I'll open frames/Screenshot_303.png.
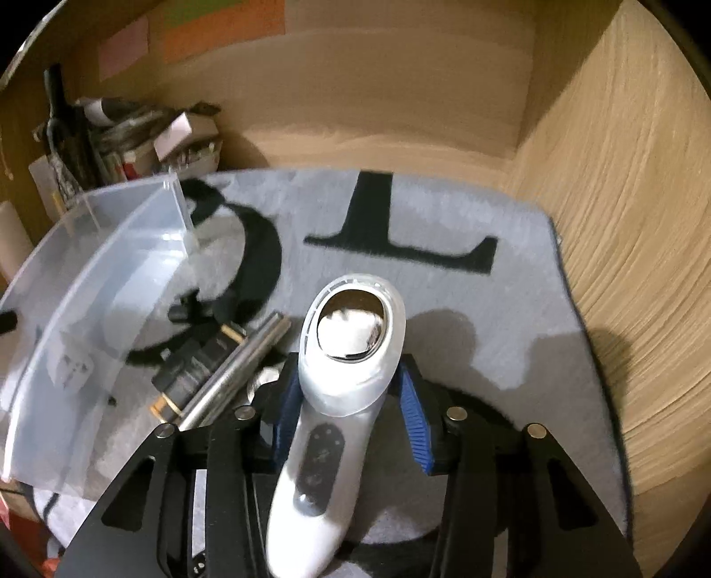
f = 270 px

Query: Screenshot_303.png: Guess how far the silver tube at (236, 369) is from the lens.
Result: 0.144 metres.
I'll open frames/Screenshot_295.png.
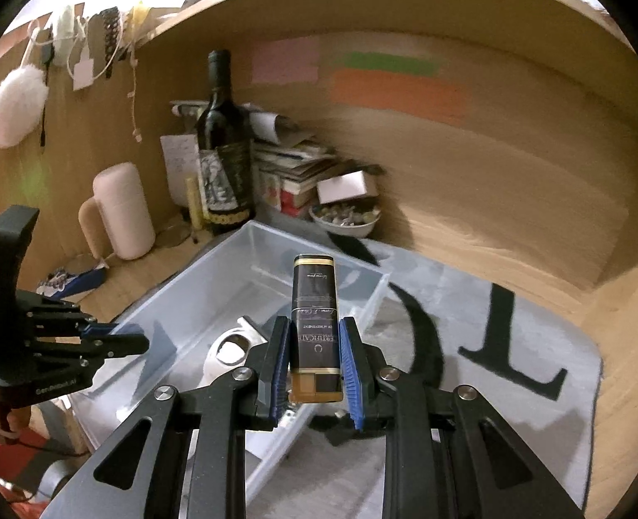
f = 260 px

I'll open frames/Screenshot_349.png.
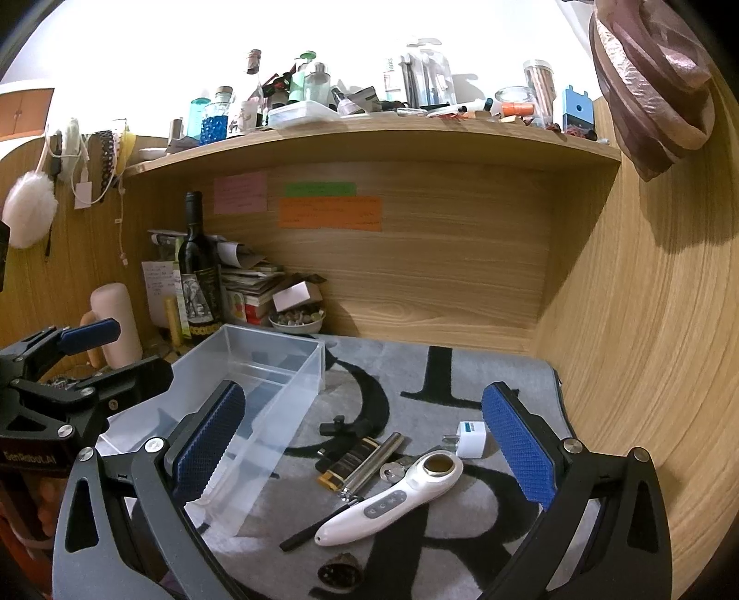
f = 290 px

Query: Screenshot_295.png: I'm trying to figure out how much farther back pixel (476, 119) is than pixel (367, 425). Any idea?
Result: 0.202 metres.
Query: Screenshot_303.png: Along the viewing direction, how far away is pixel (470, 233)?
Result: 0.241 metres.
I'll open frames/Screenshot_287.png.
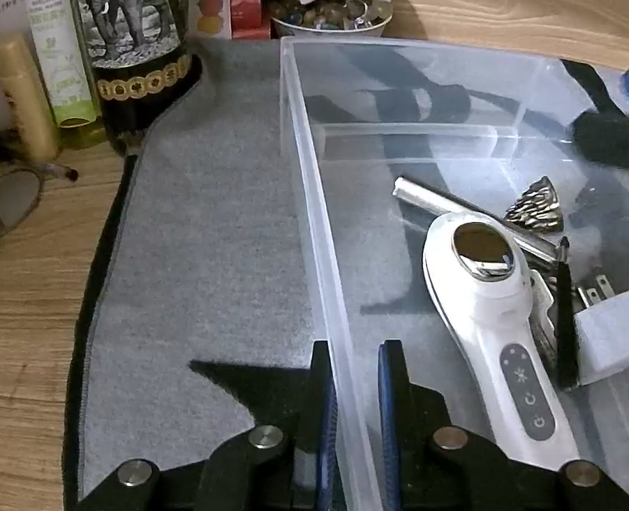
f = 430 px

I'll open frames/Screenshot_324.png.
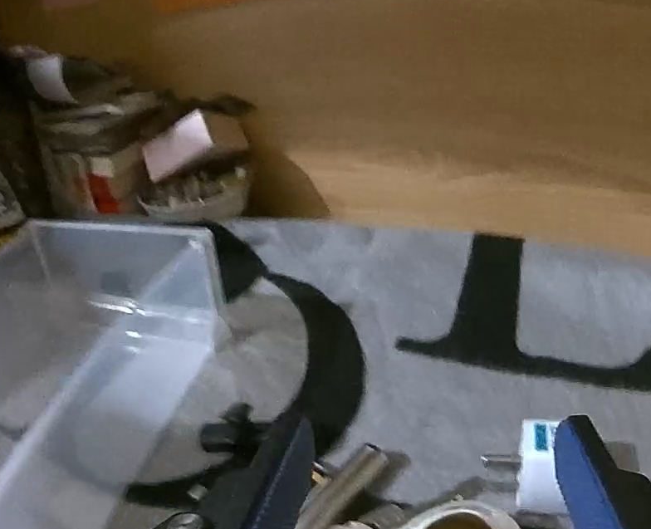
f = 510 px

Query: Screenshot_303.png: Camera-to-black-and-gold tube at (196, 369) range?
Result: 0.143 metres.
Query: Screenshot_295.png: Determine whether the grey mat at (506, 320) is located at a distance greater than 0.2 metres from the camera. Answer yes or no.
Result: Yes.
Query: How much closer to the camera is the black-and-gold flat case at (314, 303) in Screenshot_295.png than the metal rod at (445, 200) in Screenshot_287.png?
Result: 0.103 metres.
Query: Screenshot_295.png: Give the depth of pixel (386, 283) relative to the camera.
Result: 0.223 metres.
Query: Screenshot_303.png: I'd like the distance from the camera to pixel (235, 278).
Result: 0.206 metres.
